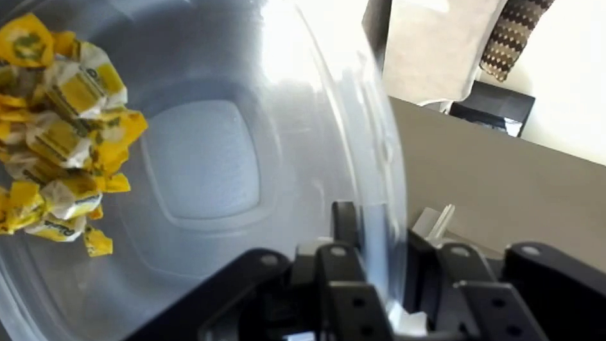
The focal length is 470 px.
1. camera to the spot at pixel (331, 273) distance pls
Reply in plain English.
I'd estimate 11.4 cm.
2. Now determine: the spot at pixel (513, 6) or the spot at pixel (455, 296), which is farther from the camera? Reply in plain English.
It would be the spot at pixel (513, 6).
3. What depth would a depth sensor at the camera report for the spot at pixel (407, 33)? Reply in plain English.
The spot at pixel (407, 33) sits about 252.1 cm away.
4. Of the spot at pixel (321, 267) and the spot at pixel (384, 223), which one is farther from the camera? Reply in plain English.
The spot at pixel (384, 223) lies farther out.
5. Quick one: depth of the spot at pixel (385, 2)? Reply in plain English.
It's 253.0 cm away.
